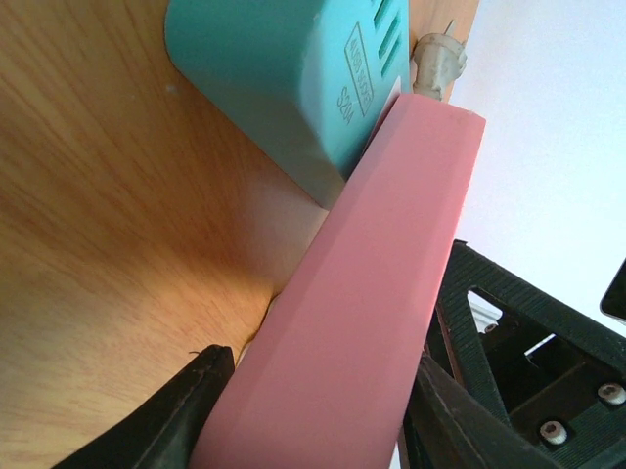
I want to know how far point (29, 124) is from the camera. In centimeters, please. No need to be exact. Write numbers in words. six centimetres
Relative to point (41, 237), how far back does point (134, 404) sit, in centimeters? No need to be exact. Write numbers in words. five centimetres
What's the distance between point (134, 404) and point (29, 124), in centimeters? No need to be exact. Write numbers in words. ten centimetres
